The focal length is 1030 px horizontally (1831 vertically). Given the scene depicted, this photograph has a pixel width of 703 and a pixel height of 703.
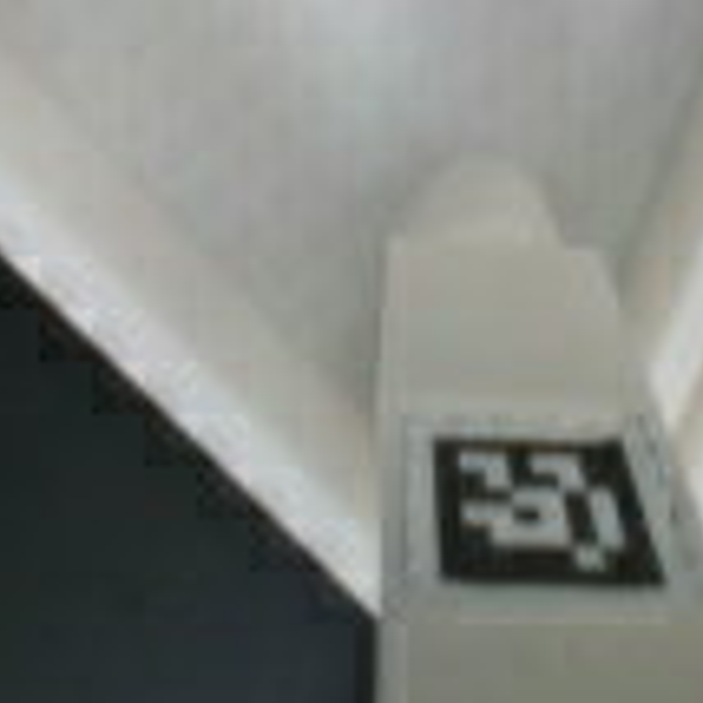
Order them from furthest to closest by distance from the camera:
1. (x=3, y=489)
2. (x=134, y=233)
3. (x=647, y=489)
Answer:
(x=3, y=489) > (x=134, y=233) > (x=647, y=489)

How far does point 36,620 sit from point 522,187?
0.097m

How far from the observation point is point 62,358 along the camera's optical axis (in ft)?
0.606

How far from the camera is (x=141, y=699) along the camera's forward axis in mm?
197

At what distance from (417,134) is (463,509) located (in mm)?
80

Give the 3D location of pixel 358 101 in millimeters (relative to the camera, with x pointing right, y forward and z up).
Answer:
(1, 174, 23)

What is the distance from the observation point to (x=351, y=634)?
0.633 ft

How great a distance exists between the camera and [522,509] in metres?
0.099

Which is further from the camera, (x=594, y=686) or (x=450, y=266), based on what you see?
(x=450, y=266)

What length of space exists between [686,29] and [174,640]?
4.31 inches

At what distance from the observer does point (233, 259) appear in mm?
179

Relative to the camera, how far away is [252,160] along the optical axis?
0.176m

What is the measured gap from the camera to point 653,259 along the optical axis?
16.8 cm

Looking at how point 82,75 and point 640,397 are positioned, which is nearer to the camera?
point 640,397

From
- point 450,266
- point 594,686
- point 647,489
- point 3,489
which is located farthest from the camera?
point 3,489

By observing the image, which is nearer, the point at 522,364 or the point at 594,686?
the point at 594,686

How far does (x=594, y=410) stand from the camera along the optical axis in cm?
11.3

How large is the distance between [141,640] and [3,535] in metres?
0.026

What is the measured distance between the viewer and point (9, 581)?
0.632 ft

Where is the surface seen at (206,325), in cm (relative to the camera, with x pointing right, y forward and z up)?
(-2.2, 16.4, 0.2)

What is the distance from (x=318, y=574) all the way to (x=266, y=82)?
5.1cm

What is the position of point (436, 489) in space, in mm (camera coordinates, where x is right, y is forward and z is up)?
(8, 102, -8)
